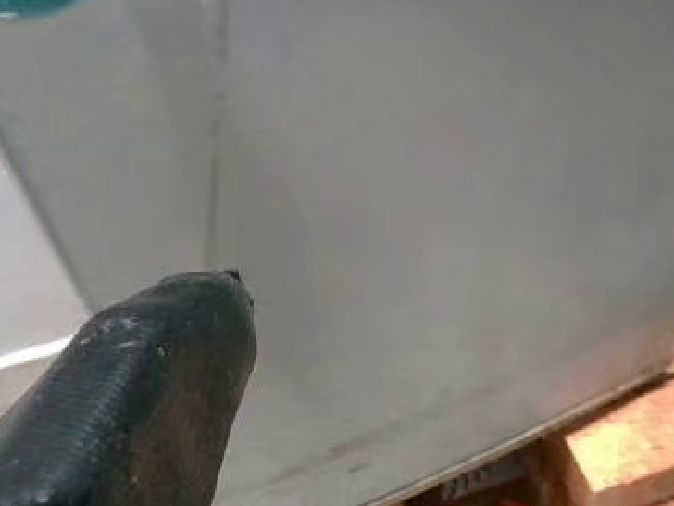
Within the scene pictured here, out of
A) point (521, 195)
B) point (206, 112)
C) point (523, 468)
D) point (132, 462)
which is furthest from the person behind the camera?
point (523, 468)

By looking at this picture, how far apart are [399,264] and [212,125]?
0.160 meters

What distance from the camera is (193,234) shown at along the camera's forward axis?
1.374ft

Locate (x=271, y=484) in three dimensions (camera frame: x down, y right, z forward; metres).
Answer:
(0.176, -0.048, 0.575)

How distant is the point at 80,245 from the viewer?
403 millimetres

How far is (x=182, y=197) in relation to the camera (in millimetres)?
404

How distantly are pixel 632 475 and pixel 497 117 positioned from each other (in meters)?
0.415

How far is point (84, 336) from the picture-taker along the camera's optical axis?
0.261 feet

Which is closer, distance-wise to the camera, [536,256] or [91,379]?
[91,379]

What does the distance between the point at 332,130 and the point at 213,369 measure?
0.331 meters

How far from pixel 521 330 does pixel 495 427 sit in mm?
118

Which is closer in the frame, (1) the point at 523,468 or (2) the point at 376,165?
(2) the point at 376,165

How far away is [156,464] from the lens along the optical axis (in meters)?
0.073

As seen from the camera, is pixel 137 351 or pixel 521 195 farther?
pixel 521 195

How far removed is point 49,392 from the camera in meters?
0.071

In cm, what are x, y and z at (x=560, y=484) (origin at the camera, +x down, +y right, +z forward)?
(24.7, 23.7, 76.1)

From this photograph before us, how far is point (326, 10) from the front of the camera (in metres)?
0.370

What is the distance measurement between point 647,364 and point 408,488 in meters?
0.266

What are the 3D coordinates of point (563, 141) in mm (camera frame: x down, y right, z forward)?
(-73, 149, 474)

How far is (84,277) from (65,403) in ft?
1.184

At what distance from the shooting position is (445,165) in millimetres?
452

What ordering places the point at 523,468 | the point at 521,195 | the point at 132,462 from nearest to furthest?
the point at 132,462
the point at 521,195
the point at 523,468

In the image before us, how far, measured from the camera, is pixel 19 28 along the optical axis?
33.5 cm
